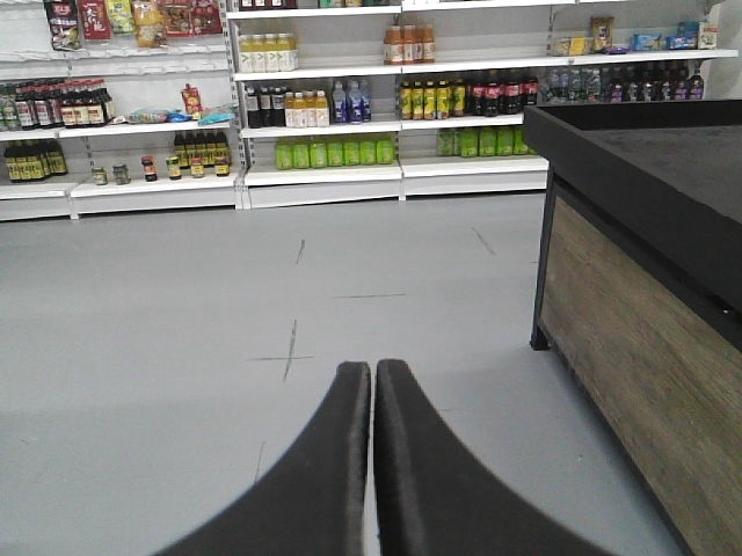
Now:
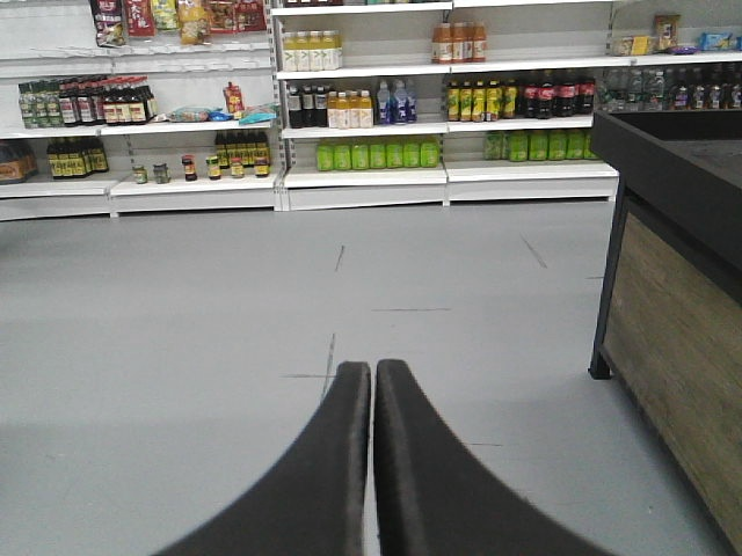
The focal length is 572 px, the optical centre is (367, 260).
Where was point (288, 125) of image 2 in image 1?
[246, 125]
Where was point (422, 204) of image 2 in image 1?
[379, 199]
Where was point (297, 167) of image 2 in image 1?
[257, 166]
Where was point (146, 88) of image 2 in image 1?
[104, 91]
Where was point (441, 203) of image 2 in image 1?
[397, 198]
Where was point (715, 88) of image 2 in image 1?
[647, 85]
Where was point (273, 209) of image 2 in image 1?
[234, 207]
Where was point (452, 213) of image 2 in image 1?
[408, 207]
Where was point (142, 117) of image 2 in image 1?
[100, 119]
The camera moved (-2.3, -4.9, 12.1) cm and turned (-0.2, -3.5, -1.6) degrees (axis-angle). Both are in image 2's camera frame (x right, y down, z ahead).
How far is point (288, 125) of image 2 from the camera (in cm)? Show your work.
Same point in image 1: (246, 125)
Lens distortion: small
Without the rotation = (246, 125) rotated by (0.2, 3.5, 1.6) degrees = (286, 122)
Shift in y = 122 - 125 = -3 px, too small to triangulate
Depth ≈ 331.9 cm
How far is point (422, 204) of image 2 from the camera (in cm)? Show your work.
Same point in image 1: (379, 199)
Lens distortion: small
Without the rotation = (379, 199) rotated by (0.2, 3.5, 1.6) degrees = (416, 198)
Shift in x = 416 - 422 = -6 px, too small to triangulate
Depth ≈ 315.4 cm
